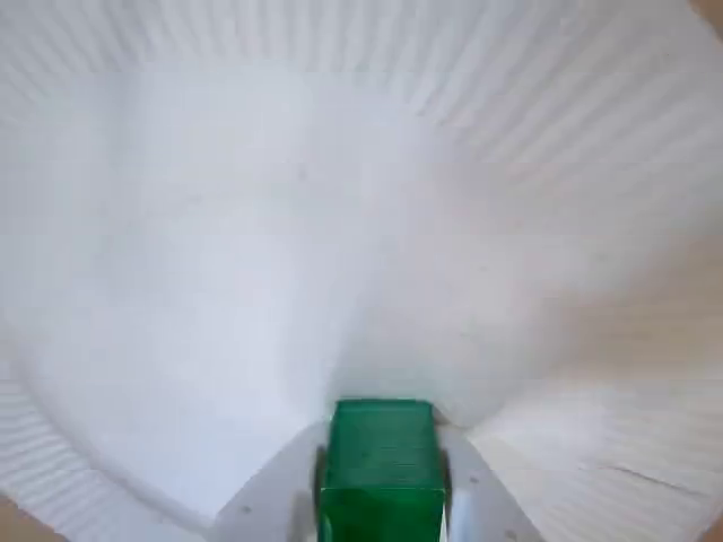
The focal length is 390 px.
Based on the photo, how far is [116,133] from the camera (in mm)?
77

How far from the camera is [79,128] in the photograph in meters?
0.08

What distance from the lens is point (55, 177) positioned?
0.08 m

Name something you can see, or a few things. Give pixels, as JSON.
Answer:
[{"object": "green block", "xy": [382, 470]}]

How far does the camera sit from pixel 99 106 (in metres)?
0.07

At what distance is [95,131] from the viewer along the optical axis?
0.255 ft

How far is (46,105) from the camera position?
0.250 ft

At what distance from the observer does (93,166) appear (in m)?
0.08
